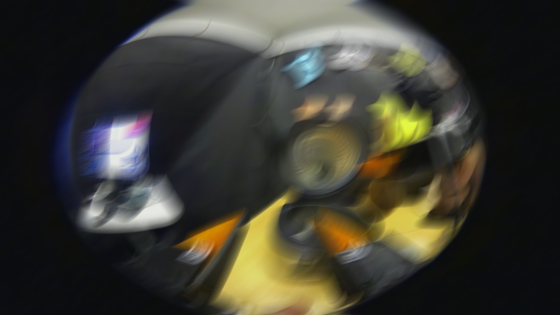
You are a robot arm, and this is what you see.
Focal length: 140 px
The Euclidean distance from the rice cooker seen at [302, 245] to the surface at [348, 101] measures 81.0 cm.
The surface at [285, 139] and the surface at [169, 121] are 63.5 cm apart.
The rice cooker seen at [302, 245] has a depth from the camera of 18.9 cm.
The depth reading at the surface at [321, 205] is 33.8 cm.
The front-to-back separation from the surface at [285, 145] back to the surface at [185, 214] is 31.3 cm.
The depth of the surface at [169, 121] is 52.7 cm.
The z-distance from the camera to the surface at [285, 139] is 32.5 cm.
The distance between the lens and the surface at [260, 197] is 103.8 cm.
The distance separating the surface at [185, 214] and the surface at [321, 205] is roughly 79.2 cm.
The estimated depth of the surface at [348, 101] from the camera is 66.7 cm.
